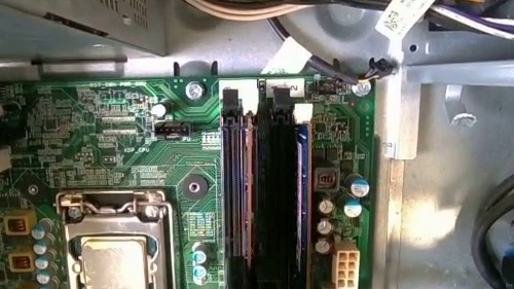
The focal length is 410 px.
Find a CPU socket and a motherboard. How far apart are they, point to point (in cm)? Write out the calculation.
CPU socket: at (118, 230), depth ≈ 18.5 cm
Motherboard: at (52, 205), depth ≈ 18.8 cm
Difference across the image ≈ 3.3 cm
Depth difference = 18.8 - 18.5 = 0.3 cm
Total distance = √(difference across the image² + depth difference²) = √(3.3² + 0.3²) = 3.3 cm
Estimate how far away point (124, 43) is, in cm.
11.4
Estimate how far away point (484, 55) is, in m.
0.176
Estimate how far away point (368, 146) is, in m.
0.181
